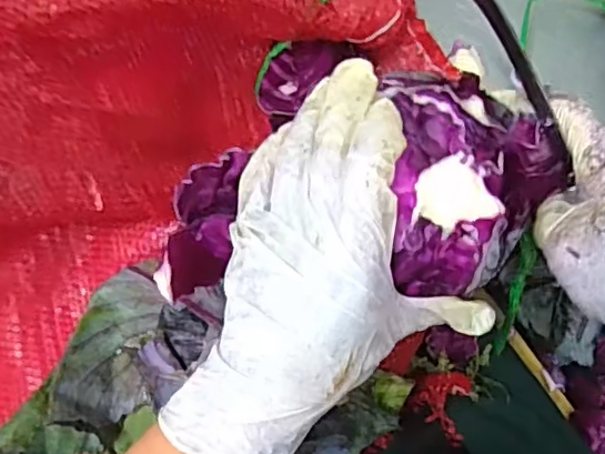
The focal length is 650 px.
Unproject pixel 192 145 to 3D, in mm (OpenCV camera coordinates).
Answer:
(-61, -45, 393)

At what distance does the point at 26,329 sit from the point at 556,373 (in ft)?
1.465

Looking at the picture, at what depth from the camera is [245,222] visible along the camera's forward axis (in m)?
0.313

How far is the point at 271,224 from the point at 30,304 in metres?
0.205

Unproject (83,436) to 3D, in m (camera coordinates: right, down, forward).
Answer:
(-0.128, 0.126, 0.395)

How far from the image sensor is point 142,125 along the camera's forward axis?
370mm

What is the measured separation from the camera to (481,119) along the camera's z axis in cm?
31.3

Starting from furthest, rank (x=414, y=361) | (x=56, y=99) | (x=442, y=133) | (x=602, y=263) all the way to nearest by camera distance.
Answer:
(x=414, y=361) → (x=56, y=99) → (x=442, y=133) → (x=602, y=263)

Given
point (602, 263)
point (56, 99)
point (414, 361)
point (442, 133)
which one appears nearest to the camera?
point (602, 263)

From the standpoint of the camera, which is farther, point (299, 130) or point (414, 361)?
point (414, 361)

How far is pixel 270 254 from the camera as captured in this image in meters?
0.295

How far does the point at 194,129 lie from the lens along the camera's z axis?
393 millimetres

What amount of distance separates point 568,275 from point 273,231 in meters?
0.140

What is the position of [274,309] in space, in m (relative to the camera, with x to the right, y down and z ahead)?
(-0.012, 0.037, 0.291)

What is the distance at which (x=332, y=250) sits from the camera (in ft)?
0.944

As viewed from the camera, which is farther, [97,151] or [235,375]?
[97,151]

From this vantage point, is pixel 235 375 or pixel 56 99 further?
pixel 56 99

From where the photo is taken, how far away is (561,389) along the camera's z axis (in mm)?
577

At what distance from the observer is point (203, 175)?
1.075 feet

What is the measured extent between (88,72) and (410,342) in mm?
243

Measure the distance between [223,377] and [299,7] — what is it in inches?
8.07

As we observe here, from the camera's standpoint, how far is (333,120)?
0.307 metres

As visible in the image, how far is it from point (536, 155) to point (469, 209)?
0.054 m
